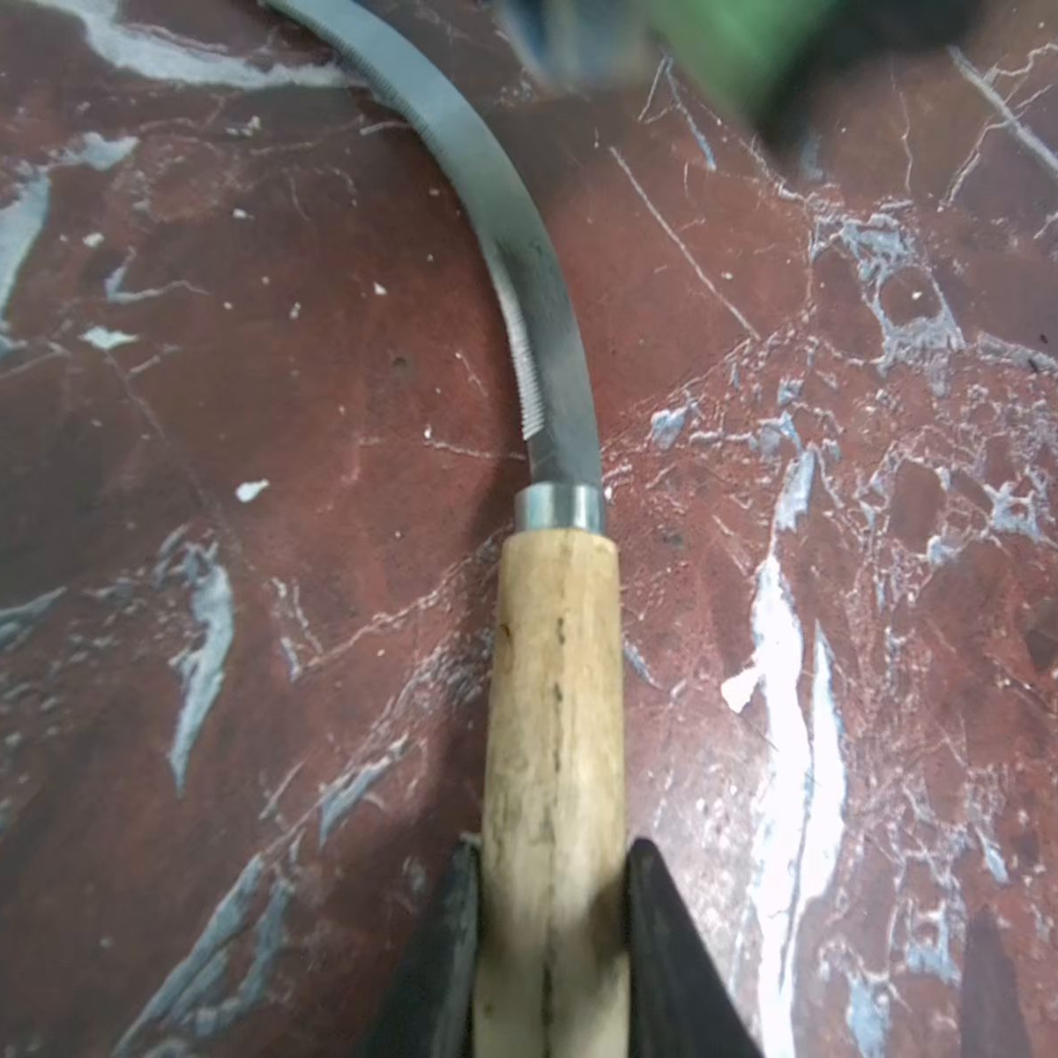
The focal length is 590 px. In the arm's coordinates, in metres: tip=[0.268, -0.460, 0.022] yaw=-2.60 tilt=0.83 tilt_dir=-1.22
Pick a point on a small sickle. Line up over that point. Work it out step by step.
Small sickle: pixel (555, 659)
Where the gripper would land: (552, 863)
Gap right in the image ≈ -0.003 m
Gap up in the image ≈ 0.028 m
Image right, in the arm's axes = (cos(yaw), sin(yaw)) = (cos(-2.60), sin(-2.60)) = (-0.857, -0.516)
Image up, in the arm's axes = (-sin(yaw), cos(yaw)) = (0.516, -0.857)
Move = gap right · image right + gap up · image up = -0.003 · (-0.857, -0.516) + 0.028 · (0.516, -0.857) = (0.017, -0.022) m
New position = tip + move = (0.268, -0.460) + (0.017, -0.022) = (0.285, -0.482) m
Distance to move = √(0.017² + (-0.022)²) = 0.028 m
Already lined up (within 0.02 m)? 0.028 ≥ 0.02, so no
